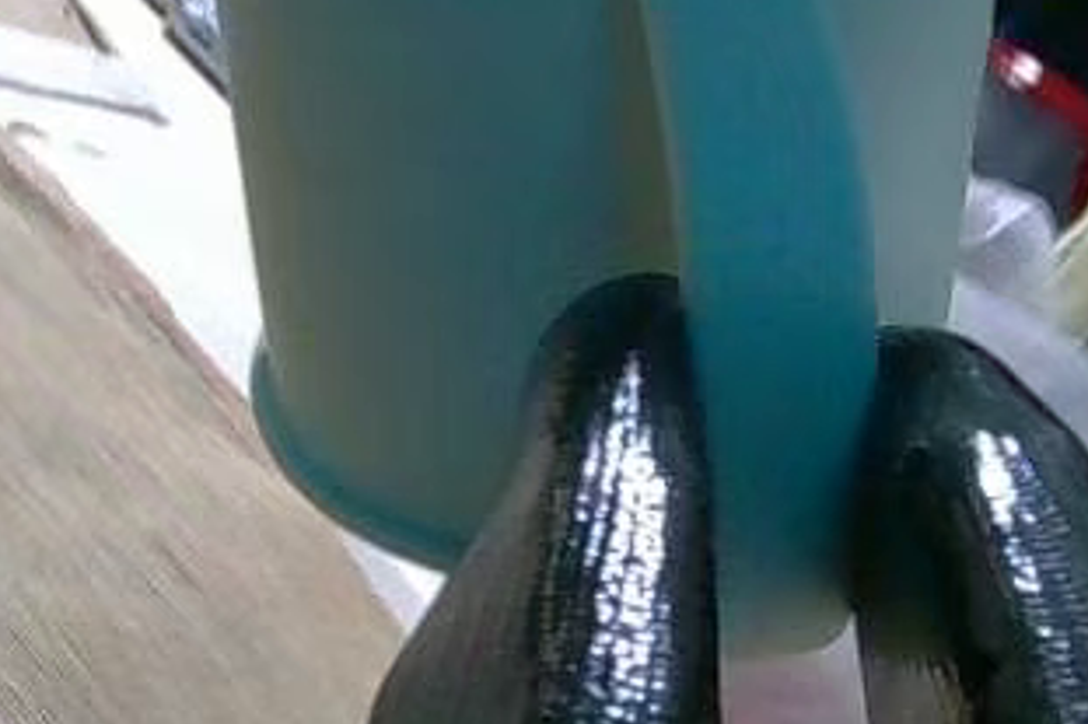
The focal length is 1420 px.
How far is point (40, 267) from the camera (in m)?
0.277
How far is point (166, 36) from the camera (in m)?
0.479
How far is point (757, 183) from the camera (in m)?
0.089
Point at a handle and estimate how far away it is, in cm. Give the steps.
Pixel: (764, 159)
Endpoints: (679, 268), (869, 239)
Size in pixels = sqrt((869 - 679)**2 + (268 - 239)**2) = 192 px
True size ~ 1.2 cm
Depth = focal length * true size / size in pixels = 1420 * 1.2 / 192 = 8.9 cm
